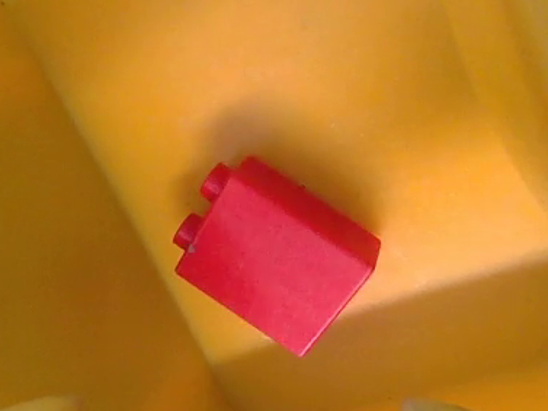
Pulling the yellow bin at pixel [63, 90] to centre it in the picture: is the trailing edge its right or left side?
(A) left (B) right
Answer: A
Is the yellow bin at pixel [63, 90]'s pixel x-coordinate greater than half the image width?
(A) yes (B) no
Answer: B
